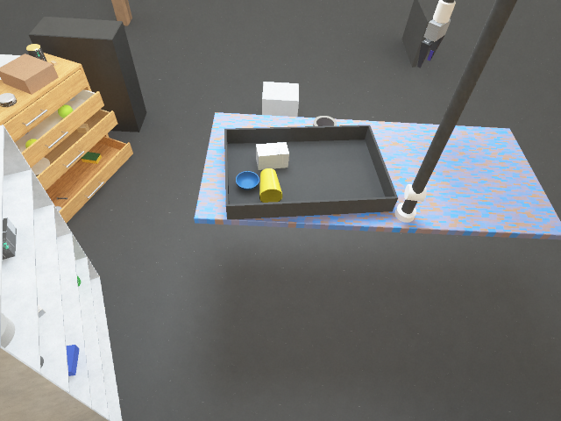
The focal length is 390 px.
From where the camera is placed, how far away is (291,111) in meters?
2.828

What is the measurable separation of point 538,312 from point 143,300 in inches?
85.91

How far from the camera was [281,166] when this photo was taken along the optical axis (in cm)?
150.6

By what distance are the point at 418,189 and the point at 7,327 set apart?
4.200ft

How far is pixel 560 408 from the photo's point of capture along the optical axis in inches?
72.61

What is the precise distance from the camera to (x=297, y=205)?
52.16 inches

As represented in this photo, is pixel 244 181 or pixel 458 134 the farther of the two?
pixel 458 134

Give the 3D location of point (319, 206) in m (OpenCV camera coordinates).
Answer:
(0.136, -0.014, 1.341)

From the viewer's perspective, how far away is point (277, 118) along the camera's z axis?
1709 millimetres

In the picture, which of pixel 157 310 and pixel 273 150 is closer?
pixel 273 150

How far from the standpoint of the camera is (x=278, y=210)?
133.3 centimetres

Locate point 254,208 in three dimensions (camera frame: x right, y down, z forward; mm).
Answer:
(-88, -7, 1312)

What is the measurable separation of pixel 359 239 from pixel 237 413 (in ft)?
3.935

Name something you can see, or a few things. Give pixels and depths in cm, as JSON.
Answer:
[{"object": "cup", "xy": [267, 184], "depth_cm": 135.0}, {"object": "bowl", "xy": [247, 180], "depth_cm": 145.9}, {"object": "box", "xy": [272, 155], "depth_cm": 145.2}]

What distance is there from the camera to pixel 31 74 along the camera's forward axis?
206.7 centimetres

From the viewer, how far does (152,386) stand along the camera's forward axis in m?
1.807

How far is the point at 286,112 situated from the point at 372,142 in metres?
1.399

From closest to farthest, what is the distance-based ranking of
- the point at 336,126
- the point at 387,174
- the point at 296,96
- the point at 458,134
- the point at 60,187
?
1. the point at 387,174
2. the point at 336,126
3. the point at 458,134
4. the point at 60,187
5. the point at 296,96
